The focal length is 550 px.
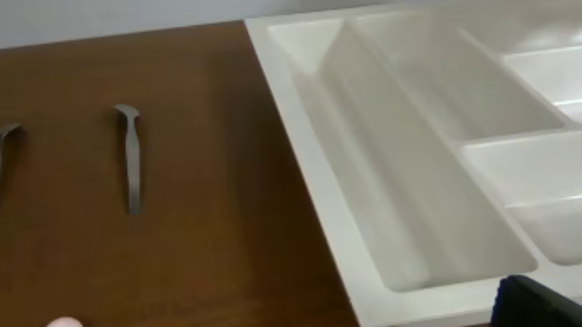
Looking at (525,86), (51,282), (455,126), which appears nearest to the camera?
(51,282)

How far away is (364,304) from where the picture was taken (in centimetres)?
24.5

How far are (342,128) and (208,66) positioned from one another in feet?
0.52

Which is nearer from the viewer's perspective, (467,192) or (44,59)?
(467,192)

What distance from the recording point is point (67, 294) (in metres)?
0.31

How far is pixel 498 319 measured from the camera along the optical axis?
10.1 cm

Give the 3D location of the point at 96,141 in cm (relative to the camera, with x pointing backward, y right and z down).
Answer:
(-42.2, -15.6, -1.7)

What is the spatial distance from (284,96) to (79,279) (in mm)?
179

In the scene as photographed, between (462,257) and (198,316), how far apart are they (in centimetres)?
15.1

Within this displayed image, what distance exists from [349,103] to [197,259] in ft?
0.67

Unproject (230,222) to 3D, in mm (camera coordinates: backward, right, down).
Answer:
(-353, -40, 37)

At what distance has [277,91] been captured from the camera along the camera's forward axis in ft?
1.28

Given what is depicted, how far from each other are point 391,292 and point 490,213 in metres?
0.09

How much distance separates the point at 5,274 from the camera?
12.50 inches

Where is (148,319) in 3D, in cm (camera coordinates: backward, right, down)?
(-29.4, -7.7, 8.3)

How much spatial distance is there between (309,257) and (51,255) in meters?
0.16

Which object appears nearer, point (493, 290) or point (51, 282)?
point (493, 290)

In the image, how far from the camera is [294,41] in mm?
492

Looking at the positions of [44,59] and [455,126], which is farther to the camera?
[44,59]

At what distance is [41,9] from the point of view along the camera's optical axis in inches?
21.64

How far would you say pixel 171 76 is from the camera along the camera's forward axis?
50.6 cm

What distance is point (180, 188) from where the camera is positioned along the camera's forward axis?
0.38 meters

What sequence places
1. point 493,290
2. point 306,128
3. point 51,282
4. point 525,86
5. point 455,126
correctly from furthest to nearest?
point 455,126 > point 525,86 > point 306,128 > point 51,282 > point 493,290
